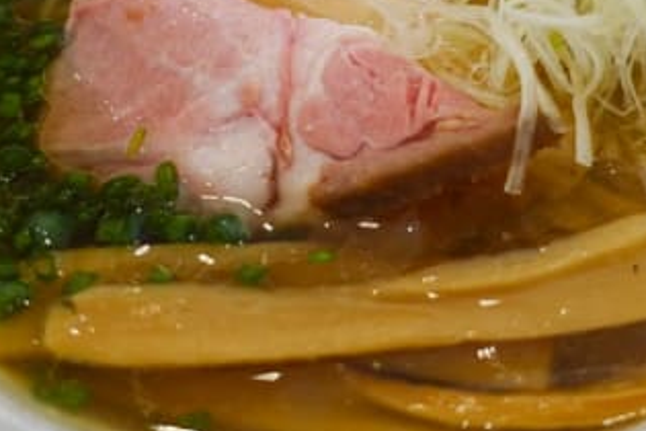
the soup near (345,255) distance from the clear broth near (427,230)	14 millimetres
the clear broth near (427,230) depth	261 millimetres
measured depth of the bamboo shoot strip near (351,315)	242 millimetres
